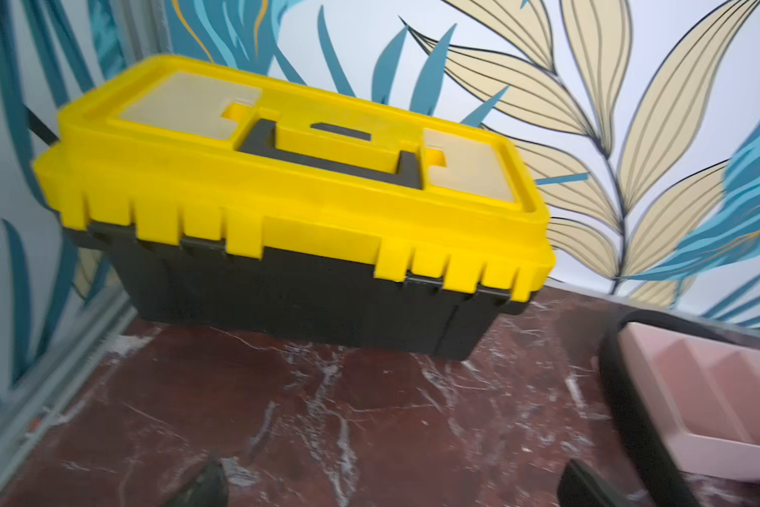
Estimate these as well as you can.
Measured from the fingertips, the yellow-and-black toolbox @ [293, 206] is 172 mm away.
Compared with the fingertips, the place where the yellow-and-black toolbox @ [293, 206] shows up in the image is higher.
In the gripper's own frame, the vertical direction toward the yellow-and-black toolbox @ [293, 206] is up.
